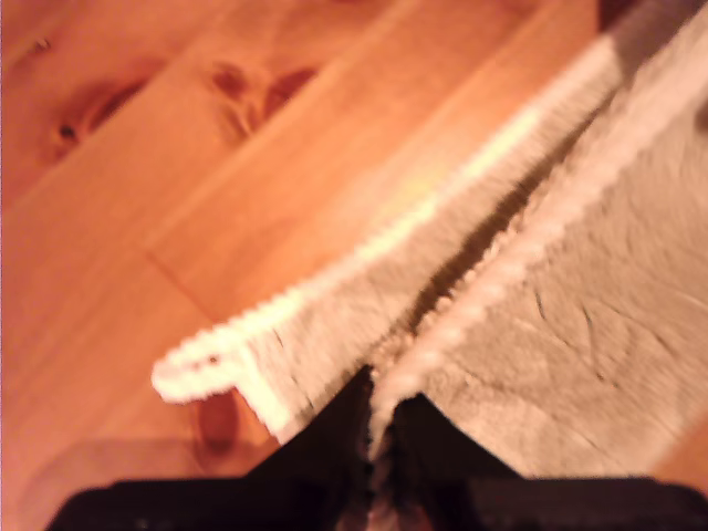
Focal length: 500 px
Judging from the image, how far is the tea towel at (575, 300) from pixel (33, 314) in centimetres?
About 21.0 centimeters.
Calculate the distance from pixel (341, 357) to pixel (680, 170). [centimetres]
About 15.4 centimeters.
depth of pixel (33, 314)
[centimetres]
About 19.5 centimeters.
